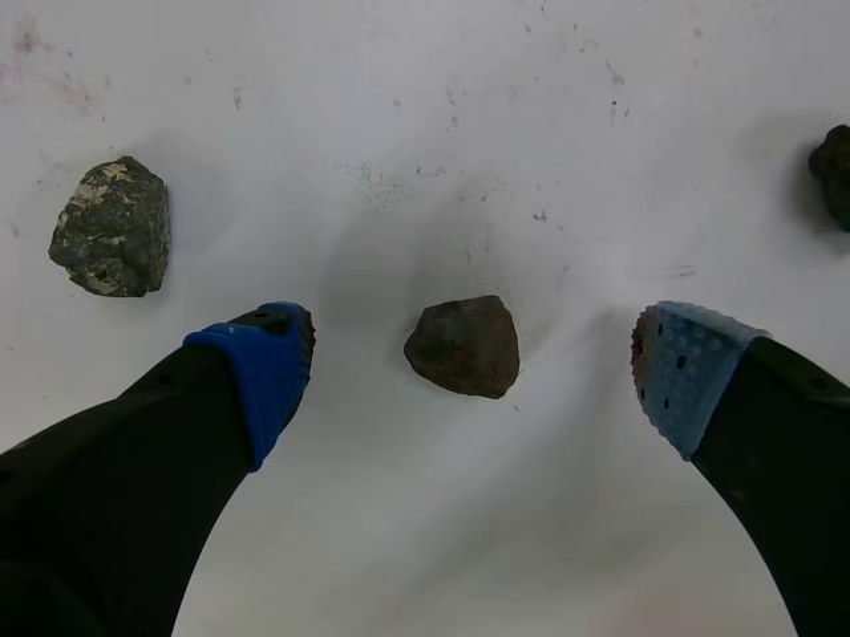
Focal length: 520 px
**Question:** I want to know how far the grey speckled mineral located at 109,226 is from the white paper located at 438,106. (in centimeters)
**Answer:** ~6.8 centimeters

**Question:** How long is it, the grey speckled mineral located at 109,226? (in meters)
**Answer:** ~0.029 meters

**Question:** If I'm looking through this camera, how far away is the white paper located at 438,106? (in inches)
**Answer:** ~4.2 inches

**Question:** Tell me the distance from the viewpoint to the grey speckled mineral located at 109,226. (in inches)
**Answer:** ~3.9 inches

